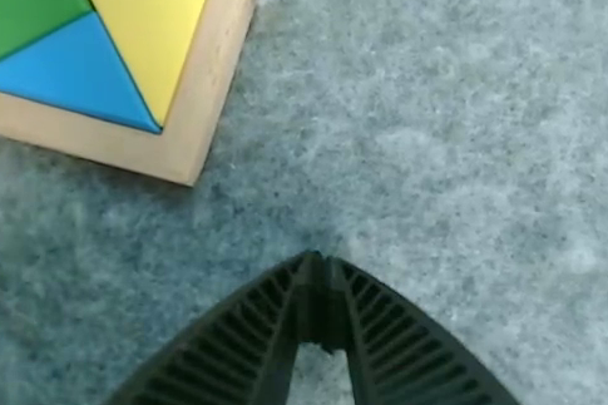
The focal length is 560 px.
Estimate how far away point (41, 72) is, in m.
0.129
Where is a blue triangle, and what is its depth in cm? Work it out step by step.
Location: (73, 68)
Edge pixels: (64, 107), (90, 13)
Size in the image = √((90 - 64)² + (107 - 13)²) = 98 px
Actual size ≈ 2.3 cm
Depth = focal length × actual size / size in the image = 560 × 2.3 / 98 = 13.1 cm
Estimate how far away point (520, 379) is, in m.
0.128
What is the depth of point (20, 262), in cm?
13.0
